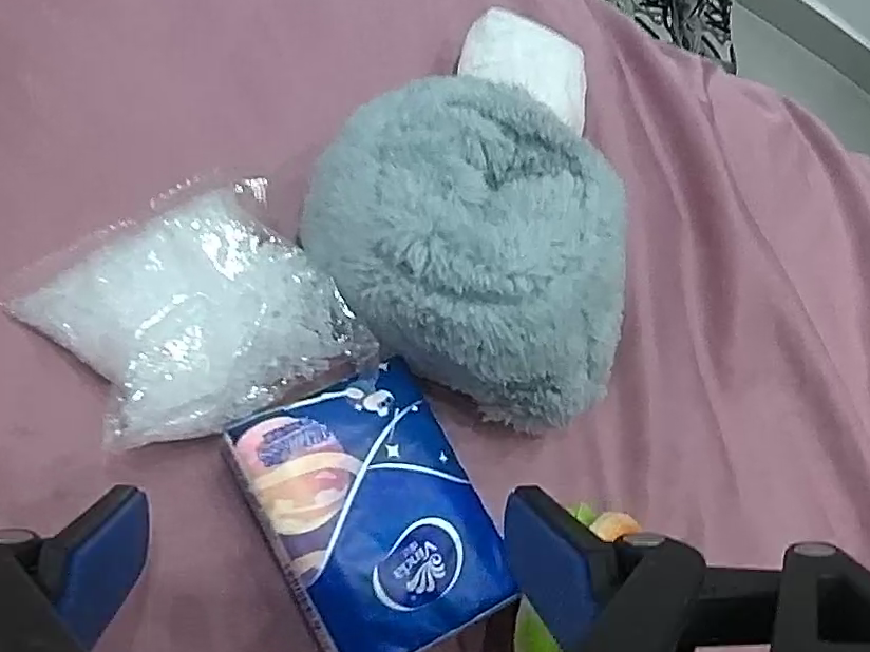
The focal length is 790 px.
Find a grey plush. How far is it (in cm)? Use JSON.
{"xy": [464, 222], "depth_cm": 17.6}
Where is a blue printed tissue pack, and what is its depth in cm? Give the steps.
Position in the image: (388, 544)
Endpoints: (312, 396), (435, 642)
Apparent size = √((435 − 312)² + (642 − 396)²) = 275 px
Actual size ≈ 6.7 cm
Distance from the camera = focal length × actual size / apparent size = 790 × 6.7 / 275 = 19.2 cm
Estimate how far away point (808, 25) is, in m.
1.104
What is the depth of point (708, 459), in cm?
23.0
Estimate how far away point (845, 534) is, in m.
0.226
